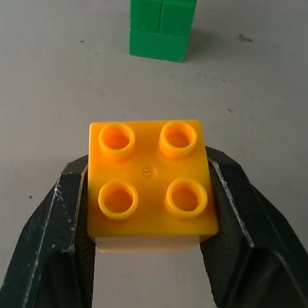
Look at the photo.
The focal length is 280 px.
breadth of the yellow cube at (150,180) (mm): 33
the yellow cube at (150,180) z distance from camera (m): 0.076
